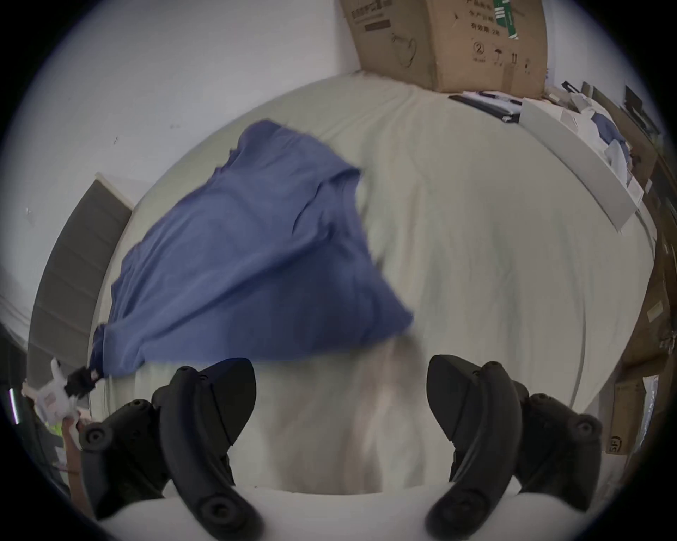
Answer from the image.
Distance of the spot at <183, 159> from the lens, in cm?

64.7 centimetres

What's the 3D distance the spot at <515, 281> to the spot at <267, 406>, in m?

0.232 metres

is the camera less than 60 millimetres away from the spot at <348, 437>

nope

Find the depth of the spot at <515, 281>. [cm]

12.5 centimetres

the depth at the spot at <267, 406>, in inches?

5.3 inches

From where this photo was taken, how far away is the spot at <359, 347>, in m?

0.141 metres

